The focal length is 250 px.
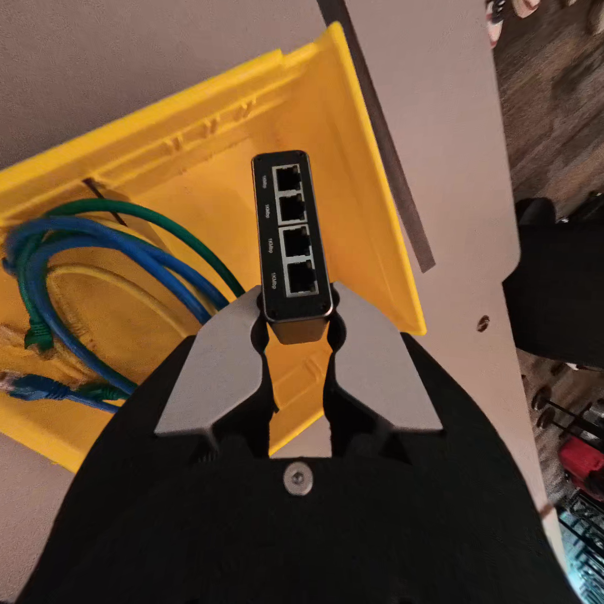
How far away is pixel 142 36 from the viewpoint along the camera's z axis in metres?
0.17

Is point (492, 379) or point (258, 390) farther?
point (492, 379)

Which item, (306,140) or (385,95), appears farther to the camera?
(385,95)

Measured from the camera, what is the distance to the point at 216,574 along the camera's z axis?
0.04 m

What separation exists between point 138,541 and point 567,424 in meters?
4.29

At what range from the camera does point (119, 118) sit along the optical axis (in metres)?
0.18

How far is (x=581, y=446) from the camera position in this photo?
2.85 m

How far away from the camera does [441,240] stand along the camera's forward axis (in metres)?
0.34

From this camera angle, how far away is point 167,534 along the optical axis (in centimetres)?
4.3

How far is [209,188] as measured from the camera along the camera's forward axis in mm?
211

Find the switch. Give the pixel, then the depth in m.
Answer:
(295, 235), 0.111 m

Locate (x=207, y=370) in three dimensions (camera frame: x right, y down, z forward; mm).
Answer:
(-30, 21, 79)

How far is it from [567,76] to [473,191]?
1795 mm

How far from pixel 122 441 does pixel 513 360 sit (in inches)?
28.79

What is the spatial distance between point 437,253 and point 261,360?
0.33m

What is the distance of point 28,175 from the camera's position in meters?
0.10

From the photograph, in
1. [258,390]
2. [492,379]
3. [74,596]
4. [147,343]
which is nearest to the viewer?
[74,596]

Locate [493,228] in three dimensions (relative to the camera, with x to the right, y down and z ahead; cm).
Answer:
(27.6, -10.7, 36.6)
